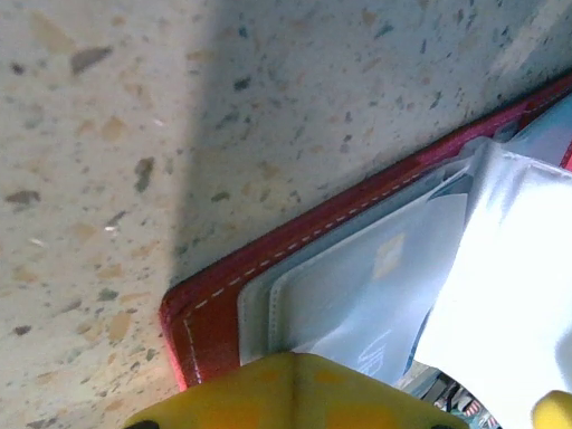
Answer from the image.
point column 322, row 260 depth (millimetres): 79
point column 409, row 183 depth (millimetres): 87
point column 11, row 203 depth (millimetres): 41
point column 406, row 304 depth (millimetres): 112
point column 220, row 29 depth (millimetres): 44
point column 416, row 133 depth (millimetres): 86
